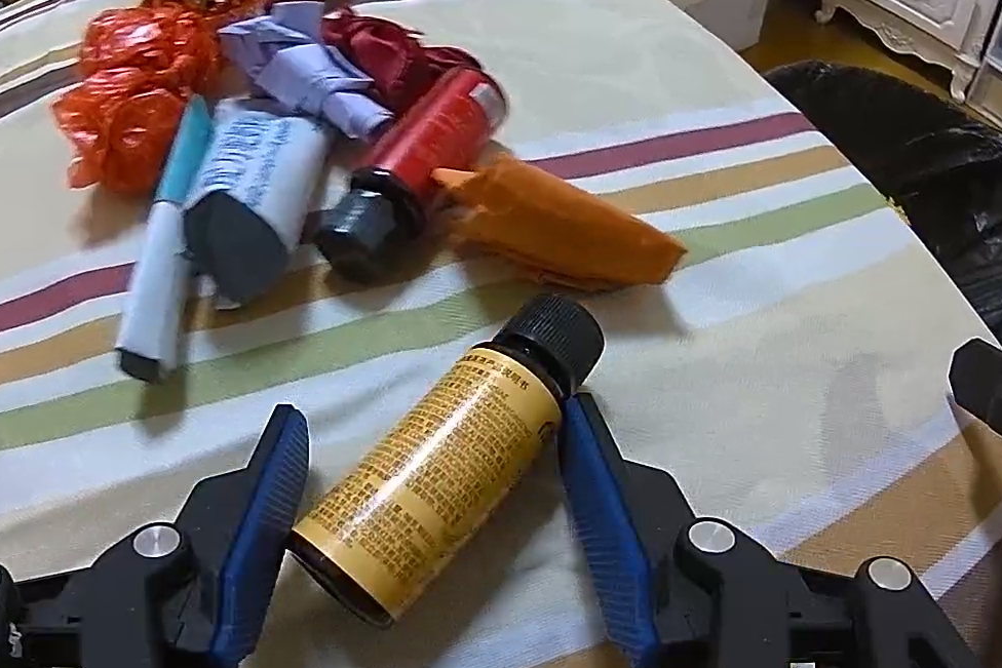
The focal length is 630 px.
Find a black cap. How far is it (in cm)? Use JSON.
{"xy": [555, 340], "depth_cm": 11.5}
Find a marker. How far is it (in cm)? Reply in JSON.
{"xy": [162, 251], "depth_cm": 14.4}
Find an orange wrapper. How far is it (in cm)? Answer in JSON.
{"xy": [568, 236], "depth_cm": 13.7}
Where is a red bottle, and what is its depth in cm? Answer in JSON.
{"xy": [414, 169], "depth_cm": 15.5}
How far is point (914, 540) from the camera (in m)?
0.102
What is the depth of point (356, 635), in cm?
10.1
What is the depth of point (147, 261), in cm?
14.0
